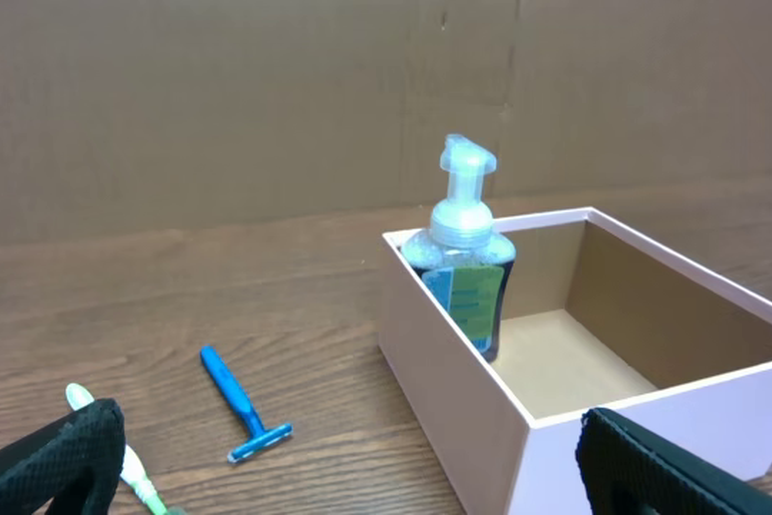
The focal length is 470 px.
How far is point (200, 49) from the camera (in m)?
0.507
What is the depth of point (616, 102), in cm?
65.9
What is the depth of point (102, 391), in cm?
34.3
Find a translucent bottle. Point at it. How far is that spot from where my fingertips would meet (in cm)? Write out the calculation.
Where the fingertips would meet: pixel (350, 423), depth ≈ 9.5 cm
Translucent bottle: pixel (459, 255), depth ≈ 31.1 cm
Forward = object depth - fingertip depth = 31.1 - 9.5 = 21.6 cm
Right of the fingertips ≈ 7.1 cm
Down from the fingertips ≈ -3.6 cm
Distance = √(forward² + right² + down²) = √(21.6² + 7.1² + (-3.6)²) = 23.0 cm
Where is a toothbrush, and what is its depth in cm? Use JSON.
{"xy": [135, 478], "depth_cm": 26.7}
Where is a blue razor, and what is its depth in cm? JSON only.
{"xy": [265, 437], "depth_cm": 29.4}
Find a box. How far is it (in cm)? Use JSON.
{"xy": [636, 336], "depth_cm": 36.2}
